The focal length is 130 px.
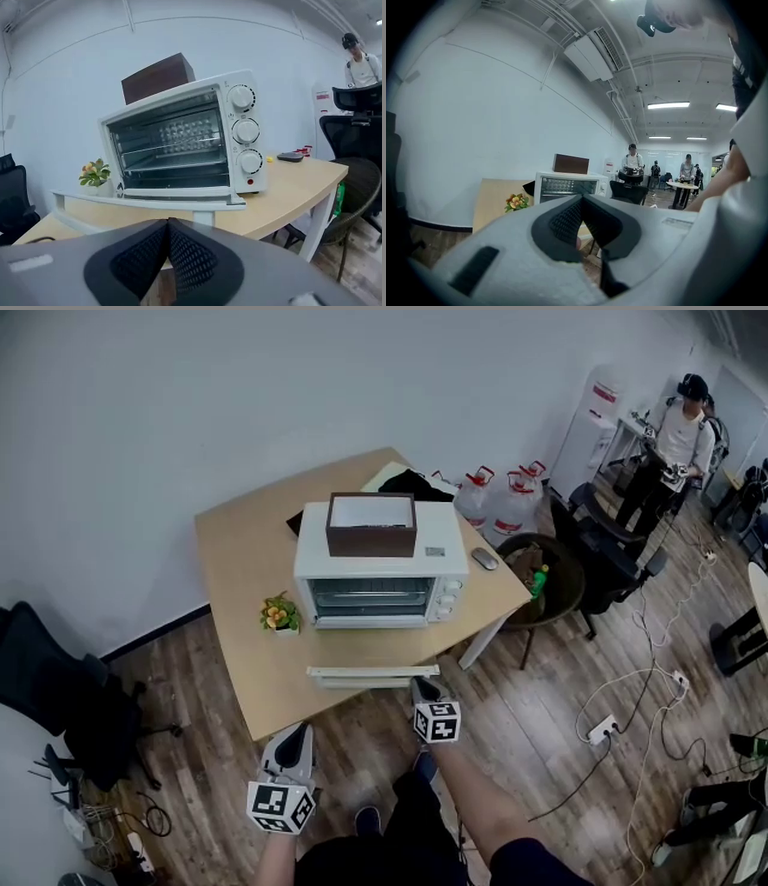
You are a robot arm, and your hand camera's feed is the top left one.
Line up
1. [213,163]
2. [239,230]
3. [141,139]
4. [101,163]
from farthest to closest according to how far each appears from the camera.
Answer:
[141,139], [101,163], [213,163], [239,230]

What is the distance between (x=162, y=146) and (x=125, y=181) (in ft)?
0.750

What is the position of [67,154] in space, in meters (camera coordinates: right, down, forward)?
(-1.224, 0.004, 0.965)

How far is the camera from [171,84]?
0.305m

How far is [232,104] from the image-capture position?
245 mm

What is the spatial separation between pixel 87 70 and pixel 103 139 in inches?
47.61

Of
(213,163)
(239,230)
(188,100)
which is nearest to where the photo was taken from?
(239,230)

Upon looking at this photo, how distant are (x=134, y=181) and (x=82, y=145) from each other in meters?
1.045

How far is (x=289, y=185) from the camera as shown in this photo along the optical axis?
299mm

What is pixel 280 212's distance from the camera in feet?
0.721

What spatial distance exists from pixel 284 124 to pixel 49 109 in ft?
8.674

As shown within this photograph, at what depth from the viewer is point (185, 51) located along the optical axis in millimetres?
1120

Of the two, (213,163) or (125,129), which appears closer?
(213,163)

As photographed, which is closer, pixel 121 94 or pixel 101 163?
pixel 101 163

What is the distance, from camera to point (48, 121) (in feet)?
2.850

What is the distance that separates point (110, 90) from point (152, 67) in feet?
3.281

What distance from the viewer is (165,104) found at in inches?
11.34

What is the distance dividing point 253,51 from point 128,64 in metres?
1.378

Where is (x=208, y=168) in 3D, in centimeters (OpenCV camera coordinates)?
(4.4, 4.1, 33.6)

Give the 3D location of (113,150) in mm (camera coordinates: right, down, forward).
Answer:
(-234, -8, 353)

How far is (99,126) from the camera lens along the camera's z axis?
0.329 metres

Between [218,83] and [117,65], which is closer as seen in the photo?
[218,83]

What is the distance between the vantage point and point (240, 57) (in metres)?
1.251
